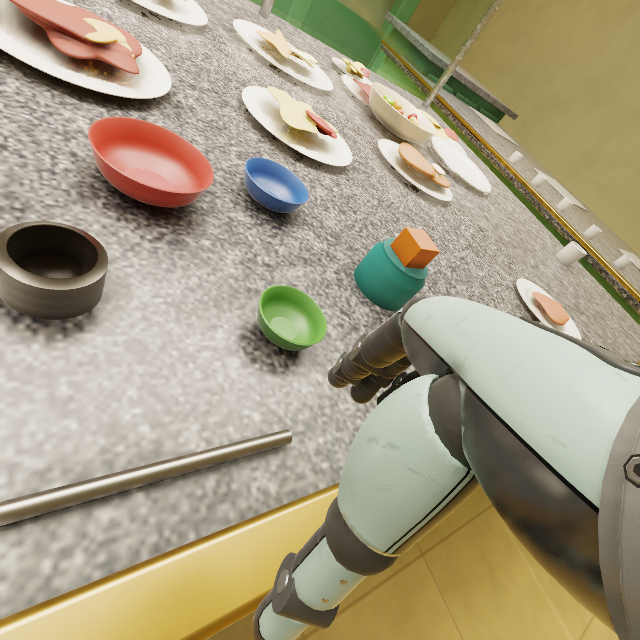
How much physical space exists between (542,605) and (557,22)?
7132mm

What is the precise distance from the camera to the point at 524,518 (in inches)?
2.37

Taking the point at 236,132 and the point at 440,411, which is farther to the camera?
the point at 236,132

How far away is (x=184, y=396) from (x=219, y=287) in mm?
190

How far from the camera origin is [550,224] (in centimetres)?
281.8

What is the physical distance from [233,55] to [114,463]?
134.2 centimetres

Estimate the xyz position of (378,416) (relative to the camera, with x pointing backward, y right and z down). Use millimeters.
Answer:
(-94, 15, 24)

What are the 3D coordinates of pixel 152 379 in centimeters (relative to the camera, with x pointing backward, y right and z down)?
(-41.8, -18.9, 6.7)

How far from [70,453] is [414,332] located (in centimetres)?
35.9

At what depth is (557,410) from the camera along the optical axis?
0.060m

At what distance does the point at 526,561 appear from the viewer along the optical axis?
177.1cm

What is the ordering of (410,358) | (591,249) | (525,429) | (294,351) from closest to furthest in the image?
(525,429), (410,358), (294,351), (591,249)

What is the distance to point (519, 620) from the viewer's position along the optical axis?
5.097 feet

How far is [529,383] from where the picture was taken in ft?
0.222

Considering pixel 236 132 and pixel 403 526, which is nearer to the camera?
pixel 403 526

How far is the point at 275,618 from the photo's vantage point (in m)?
0.118

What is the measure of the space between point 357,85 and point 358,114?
0.398 meters

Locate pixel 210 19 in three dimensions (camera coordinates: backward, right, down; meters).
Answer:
(-1.338, -0.396, -1.086)

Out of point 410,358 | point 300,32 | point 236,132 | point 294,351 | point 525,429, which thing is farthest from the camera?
point 300,32

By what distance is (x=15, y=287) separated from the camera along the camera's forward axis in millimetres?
365

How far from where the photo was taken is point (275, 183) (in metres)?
0.803

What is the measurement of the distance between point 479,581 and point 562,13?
23.685 ft

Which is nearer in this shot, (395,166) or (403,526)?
(403,526)
